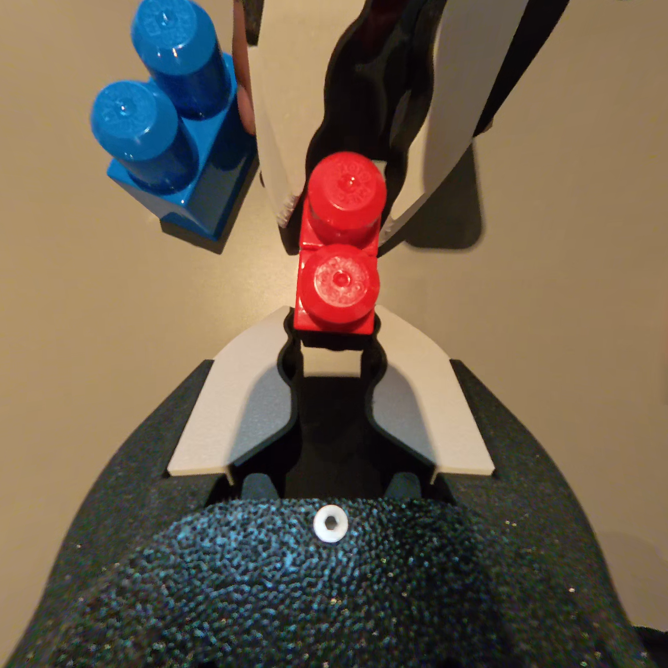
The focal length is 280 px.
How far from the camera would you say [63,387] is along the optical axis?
0.135m

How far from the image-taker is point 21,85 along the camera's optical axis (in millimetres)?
139

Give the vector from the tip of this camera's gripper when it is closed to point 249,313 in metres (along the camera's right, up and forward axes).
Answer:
(-0.043, 0.001, 0.000)

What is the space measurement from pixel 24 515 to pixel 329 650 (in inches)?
6.99

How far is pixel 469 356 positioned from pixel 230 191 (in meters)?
0.148

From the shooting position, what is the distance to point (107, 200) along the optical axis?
0.461 feet

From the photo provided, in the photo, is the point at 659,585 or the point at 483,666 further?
the point at 659,585

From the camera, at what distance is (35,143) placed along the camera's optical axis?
0.139m

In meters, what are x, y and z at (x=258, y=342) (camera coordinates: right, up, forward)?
(-0.028, -0.003, 0.102)

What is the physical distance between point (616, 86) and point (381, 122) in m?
0.144

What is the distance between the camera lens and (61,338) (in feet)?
0.447

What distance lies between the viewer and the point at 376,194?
0.308 ft

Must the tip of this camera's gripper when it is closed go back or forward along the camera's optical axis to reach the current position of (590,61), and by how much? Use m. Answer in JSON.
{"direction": "forward", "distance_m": 0.020}

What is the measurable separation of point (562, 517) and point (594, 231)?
0.176m

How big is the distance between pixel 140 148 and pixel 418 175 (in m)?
0.097

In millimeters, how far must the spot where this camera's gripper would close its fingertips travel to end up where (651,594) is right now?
232

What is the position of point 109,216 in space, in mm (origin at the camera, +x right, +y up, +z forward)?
(-112, 59, 140)

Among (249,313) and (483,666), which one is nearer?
(483,666)

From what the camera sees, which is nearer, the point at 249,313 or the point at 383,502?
the point at 383,502

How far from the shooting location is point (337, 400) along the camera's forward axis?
146mm

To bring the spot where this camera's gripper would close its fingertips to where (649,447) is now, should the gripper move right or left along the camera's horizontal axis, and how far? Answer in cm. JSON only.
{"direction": "right", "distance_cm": 17.8}

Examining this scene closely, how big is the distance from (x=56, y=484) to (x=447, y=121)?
9.00 inches

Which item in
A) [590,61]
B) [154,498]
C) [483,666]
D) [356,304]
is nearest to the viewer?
[483,666]

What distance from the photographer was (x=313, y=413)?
14.5 centimetres

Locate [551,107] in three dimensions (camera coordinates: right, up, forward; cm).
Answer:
(12.5, 13.0, 16.2)

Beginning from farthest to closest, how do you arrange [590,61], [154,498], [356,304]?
[590,61] > [356,304] > [154,498]

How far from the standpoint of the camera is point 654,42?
16.8 centimetres
